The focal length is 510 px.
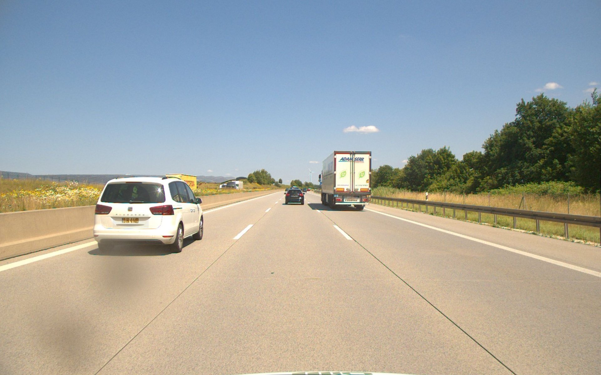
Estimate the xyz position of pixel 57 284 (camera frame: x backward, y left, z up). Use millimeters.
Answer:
(-7798, 3826, -1473)

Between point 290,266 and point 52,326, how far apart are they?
16.2 ft

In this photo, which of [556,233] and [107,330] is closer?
[107,330]

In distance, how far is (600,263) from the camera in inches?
418

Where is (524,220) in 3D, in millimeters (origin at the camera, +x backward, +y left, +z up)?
(-22723, -9829, -1562)

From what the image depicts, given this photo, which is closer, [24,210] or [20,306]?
[20,306]

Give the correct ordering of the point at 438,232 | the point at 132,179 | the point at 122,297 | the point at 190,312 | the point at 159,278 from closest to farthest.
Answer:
1. the point at 190,312
2. the point at 122,297
3. the point at 159,278
4. the point at 132,179
5. the point at 438,232

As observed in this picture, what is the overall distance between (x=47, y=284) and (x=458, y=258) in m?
8.14

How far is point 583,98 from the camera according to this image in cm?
3888

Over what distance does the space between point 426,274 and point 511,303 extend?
240 cm

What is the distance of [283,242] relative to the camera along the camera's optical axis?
13995 millimetres

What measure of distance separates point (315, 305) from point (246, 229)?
12452 millimetres

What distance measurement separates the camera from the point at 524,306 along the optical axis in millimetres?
6585

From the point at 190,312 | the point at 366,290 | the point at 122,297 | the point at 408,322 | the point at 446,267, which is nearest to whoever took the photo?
the point at 408,322

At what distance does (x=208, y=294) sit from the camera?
7.16 metres

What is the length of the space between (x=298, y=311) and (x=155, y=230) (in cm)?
436

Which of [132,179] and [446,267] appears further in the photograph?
[446,267]

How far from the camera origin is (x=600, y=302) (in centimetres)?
700

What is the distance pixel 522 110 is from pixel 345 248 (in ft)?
205

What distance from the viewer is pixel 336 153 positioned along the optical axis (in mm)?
33941

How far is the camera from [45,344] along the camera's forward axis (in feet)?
15.8

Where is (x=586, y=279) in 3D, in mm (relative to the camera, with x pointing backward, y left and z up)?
(-8784, -4879, -1571)

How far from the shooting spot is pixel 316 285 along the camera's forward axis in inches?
311
